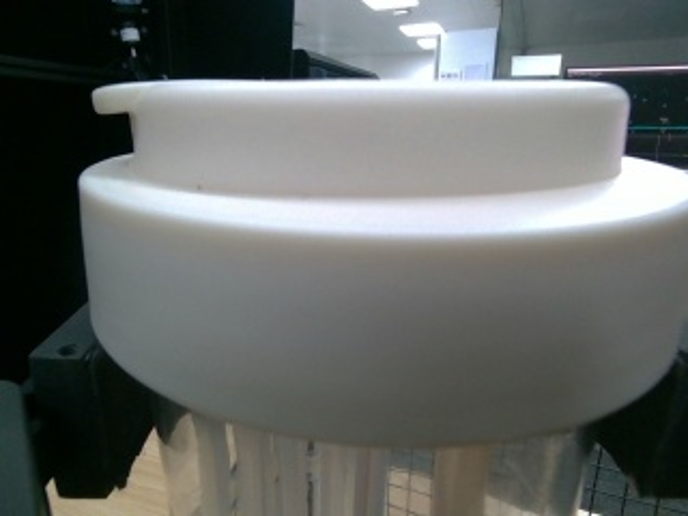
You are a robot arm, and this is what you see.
The depth at the spot at [334, 416] is 4.9cm.
From the viewpoint of this photo, the spot at [349, 276] is 4.5cm away.
Checking the spot at [319, 379] against the spot at [80, 155], the farther from the camera turns out to be the spot at [80, 155].
The estimated depth of the spot at [72, 134] from the camera is 108.4cm.
Relative to the camera, the spot at [370, 287] sits at a depth of 4.5cm.
Looking through the camera, the spot at [97, 398] is about 6.7cm away.
